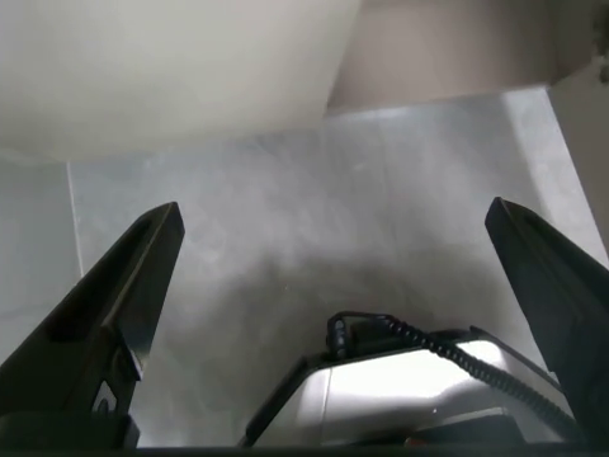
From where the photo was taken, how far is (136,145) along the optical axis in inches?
24.29

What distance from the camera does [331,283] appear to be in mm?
748

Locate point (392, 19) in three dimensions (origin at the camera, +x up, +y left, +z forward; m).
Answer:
(0.343, -0.145, 0.682)

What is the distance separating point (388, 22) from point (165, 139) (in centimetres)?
40.6

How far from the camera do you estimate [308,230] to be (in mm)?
752

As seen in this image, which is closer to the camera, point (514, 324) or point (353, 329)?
point (353, 329)

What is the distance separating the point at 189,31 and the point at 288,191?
42.6 cm

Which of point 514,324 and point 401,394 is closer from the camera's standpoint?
point 401,394

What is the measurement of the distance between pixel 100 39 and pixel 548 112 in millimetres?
769

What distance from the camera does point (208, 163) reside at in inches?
29.34

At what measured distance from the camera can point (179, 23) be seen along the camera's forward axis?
1.093 ft

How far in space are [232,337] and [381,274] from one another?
0.29 meters

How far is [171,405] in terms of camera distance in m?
0.74

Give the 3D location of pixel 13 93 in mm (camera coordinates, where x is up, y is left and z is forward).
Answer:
(132, 285, 405)

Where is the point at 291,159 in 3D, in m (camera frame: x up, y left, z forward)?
(0.125, 0.024, 0.753)

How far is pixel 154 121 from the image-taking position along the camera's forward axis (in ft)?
1.77

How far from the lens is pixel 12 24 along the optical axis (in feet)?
1.00

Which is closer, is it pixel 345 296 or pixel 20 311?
pixel 20 311

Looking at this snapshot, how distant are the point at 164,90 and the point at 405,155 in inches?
18.14

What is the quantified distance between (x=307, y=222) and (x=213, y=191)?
0.18m

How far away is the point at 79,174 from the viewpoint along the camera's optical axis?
73.0 cm
